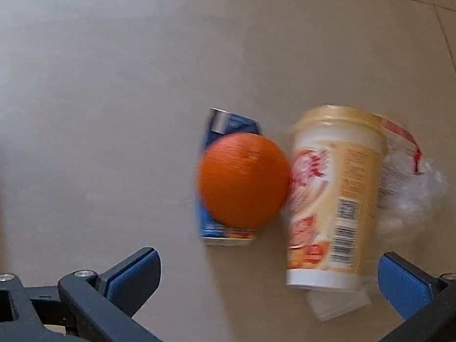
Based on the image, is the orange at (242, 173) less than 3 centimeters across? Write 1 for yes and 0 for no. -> 0
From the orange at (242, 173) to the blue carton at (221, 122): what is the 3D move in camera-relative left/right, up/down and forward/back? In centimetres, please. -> 2 centimeters to the left, 4 centimeters up, 4 centimeters forward
